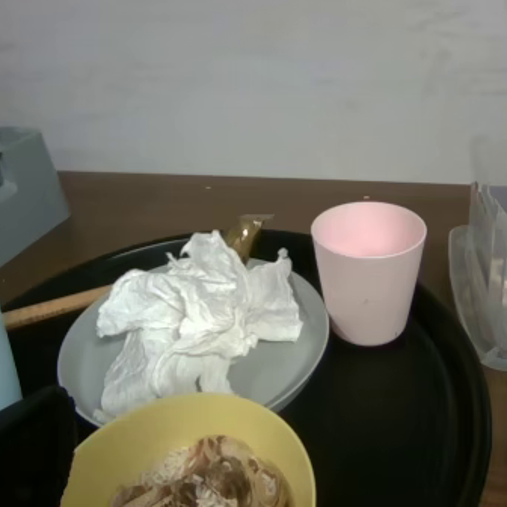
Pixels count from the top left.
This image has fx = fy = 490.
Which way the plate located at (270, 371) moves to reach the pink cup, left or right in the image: right.
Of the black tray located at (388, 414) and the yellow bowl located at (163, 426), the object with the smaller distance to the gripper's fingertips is the yellow bowl.
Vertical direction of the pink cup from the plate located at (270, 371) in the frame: up
